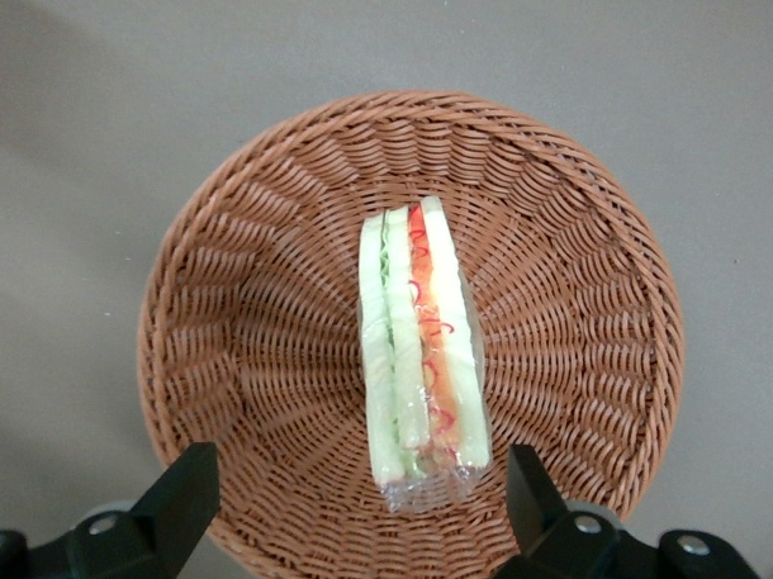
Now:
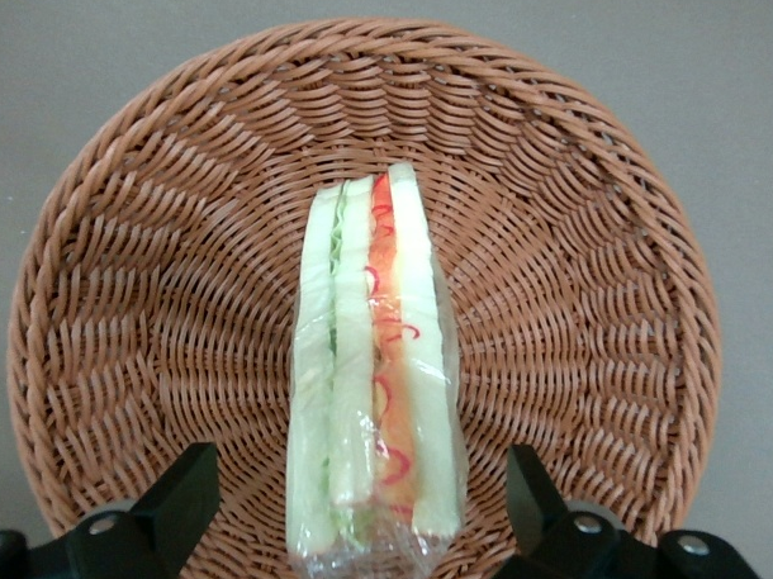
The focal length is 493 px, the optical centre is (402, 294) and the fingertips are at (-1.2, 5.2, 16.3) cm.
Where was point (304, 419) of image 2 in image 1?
[377, 392]
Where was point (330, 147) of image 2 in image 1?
[371, 183]
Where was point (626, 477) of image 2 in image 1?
[615, 435]
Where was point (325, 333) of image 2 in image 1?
[384, 332]
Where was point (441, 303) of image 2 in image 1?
[467, 305]
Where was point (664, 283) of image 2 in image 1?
[638, 282]
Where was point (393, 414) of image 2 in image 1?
[439, 386]
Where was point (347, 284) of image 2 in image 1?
[397, 294]
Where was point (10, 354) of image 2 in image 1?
[140, 354]
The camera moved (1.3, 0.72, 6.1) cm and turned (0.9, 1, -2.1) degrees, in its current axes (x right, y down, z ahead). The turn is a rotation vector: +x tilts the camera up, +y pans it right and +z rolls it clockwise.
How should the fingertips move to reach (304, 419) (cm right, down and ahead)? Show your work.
Same point in image 1: (377, 392)
Lens distortion: small
Corrected for the turn = (377, 392) rotated by (-0.9, -1, 2.1) degrees = (365, 399)
Disparity in x = 365 - 304 = 61 px
Pixels from centre = 365 - 402 = -37 px
Depth = (focal length * move right - pixels from centre * move ahead) / disparity = (493 * 1.3 - (-37) * 6.1) / 61 = (640.9 - (-225.7)) / 61 = 866.6 / 61 = 14.2 cm
Right of the camera = (x - centre x) * depth / focal length = (304 - 402) * 14.2 / 493 = -2.8 cm
Down from the camera = (y - centre y) * depth / focal length = (419 - 294) * 14.2 / 493 = 3.6 cm
From the fingertips = (right, down, depth) - fingertips = (-2.8, 3.6, 14.2) - (-1.2, 5.2, 16.3) = (-1.6, -1.6, -2.1) cm
Is that point where the fingertips would close? no
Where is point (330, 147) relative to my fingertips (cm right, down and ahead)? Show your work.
Same point in image 1: (371, 183)
Lens distortion: small
Corrected for the turn = (371, 183) rotated by (-0.9, -1, 2.1) degrees = (366, 190)
Disparity in y = 190 - 147 = 43 px
Pixels from centre = 190 - 294 = -104 px
Depth = (focal length * move down - pixels from centre * move ahead) / disparity = (493 * 0.72 - (-104) * 6.1) / 43 = (354.96 - (-634.4)) / 43 = 989.36 / 43 = 23.0 cm
Right of the camera = (x - centre x) * depth / focal length = (330 - 402) * 23.0 / 493 = -3.4 cm
Down from the camera = (y - centre y) * depth / focal length = (147 - 294) * 23.0 / 493 = -6.9 cm
From the fingertips = (right, down, depth) - fingertips = (-3.4, -6.9, 23.0) - (-1.2, 5.2, 16.3) = (-2.2, -12.1, 6.7) cm
Is that point where the fingertips would close? no
